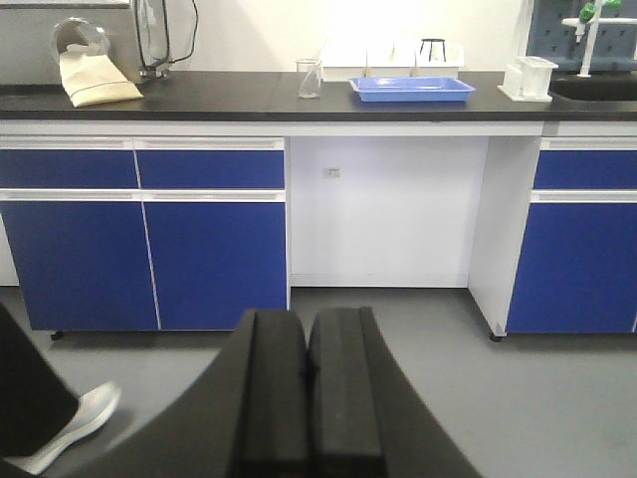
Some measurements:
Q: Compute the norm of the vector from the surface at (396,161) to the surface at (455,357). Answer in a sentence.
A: That's roughly 2.1 feet.
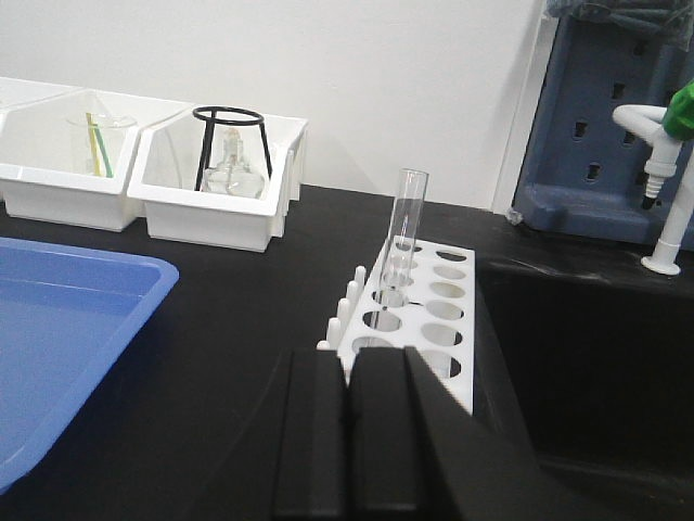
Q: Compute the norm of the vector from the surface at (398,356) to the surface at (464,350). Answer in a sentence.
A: That's roughly 0.6 feet.
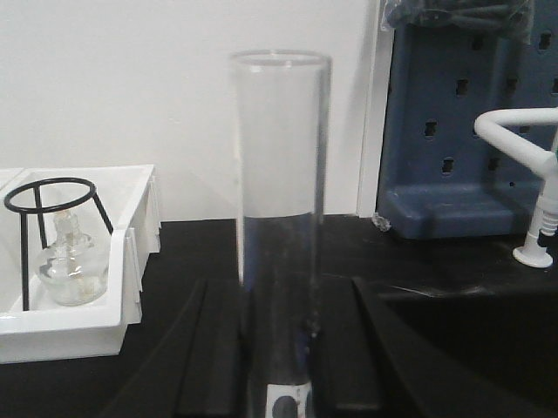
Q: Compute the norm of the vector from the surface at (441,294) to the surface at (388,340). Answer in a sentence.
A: That's roughly 1.5 feet.
